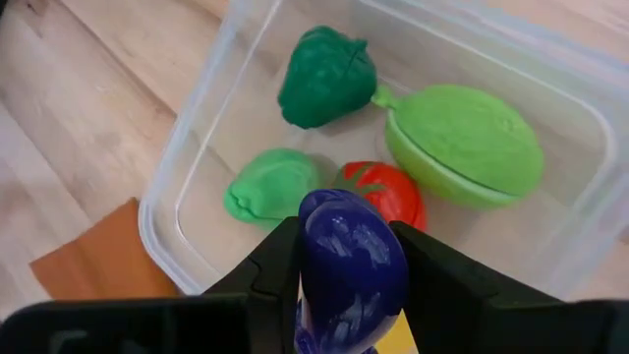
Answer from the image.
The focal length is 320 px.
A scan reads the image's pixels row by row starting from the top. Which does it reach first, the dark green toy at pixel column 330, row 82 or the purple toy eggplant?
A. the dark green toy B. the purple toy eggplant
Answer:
A. the dark green toy
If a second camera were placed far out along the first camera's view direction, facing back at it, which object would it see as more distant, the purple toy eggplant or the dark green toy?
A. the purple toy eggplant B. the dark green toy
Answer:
A. the purple toy eggplant
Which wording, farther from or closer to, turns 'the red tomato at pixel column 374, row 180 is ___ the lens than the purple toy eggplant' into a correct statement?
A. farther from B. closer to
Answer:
A. farther from
